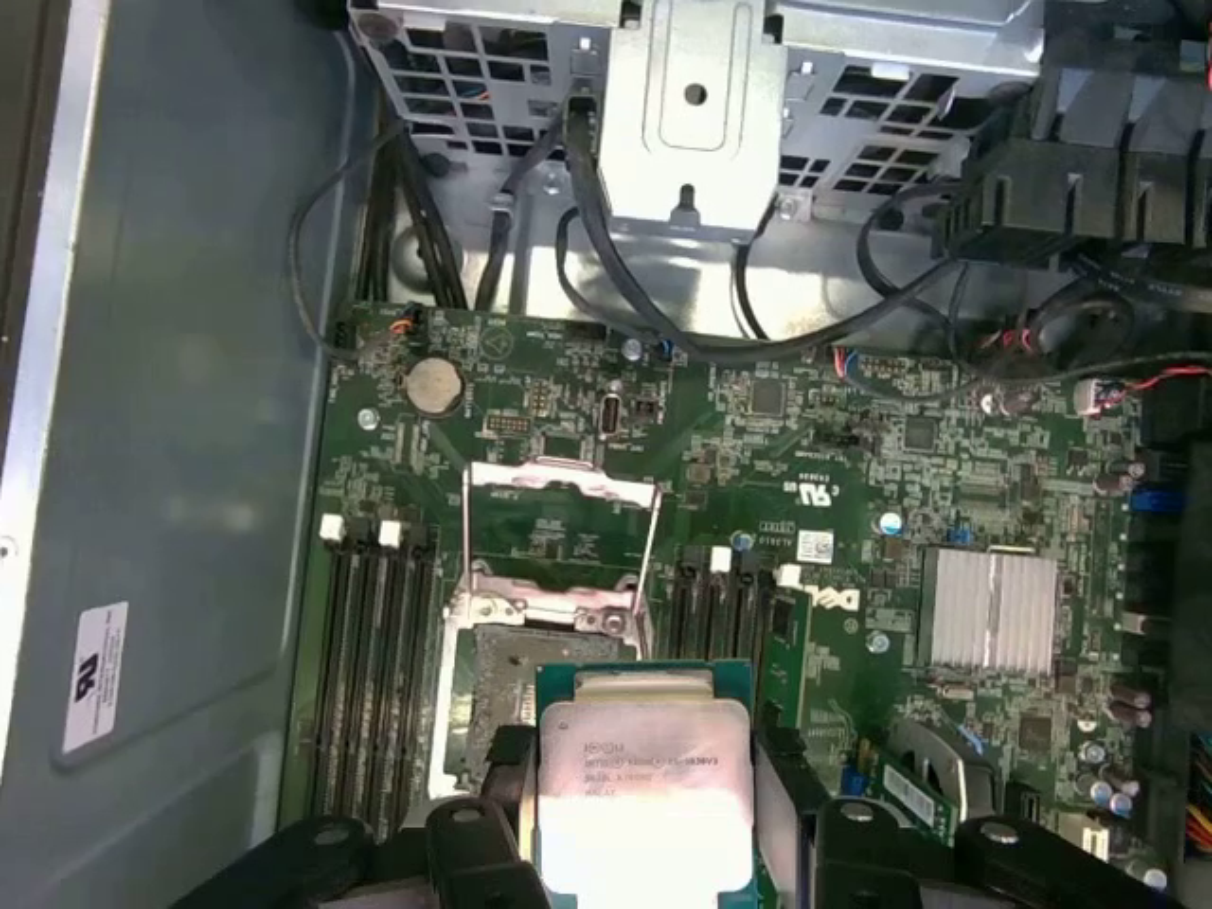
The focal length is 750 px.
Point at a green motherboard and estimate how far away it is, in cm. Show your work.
Location: (815, 493)
Edge pixels: (307, 563), (1115, 628)
Size in the image = sqrt((1115 - 307)^2 + (628 - 563)^2) = 811 px
Actual size ≈ 29.8 cm
Depth = focal length * actual size / size in the image = 750 * 29.8 / 811 = 27.6 cm
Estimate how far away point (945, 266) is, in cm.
26.0
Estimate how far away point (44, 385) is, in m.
0.128
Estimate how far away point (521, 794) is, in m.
0.126
